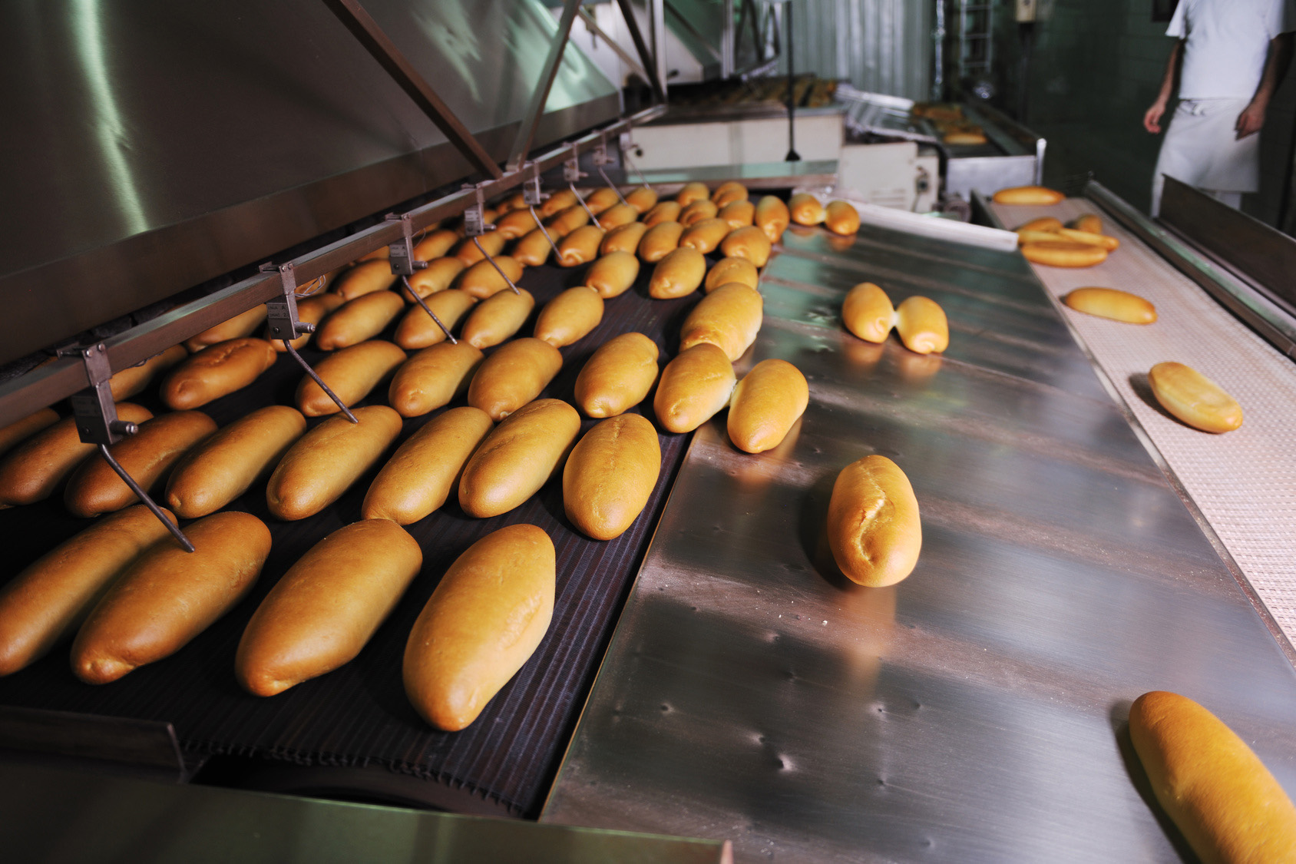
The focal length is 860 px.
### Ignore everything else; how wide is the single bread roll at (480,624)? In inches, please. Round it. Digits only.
3

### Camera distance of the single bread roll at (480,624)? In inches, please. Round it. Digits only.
25

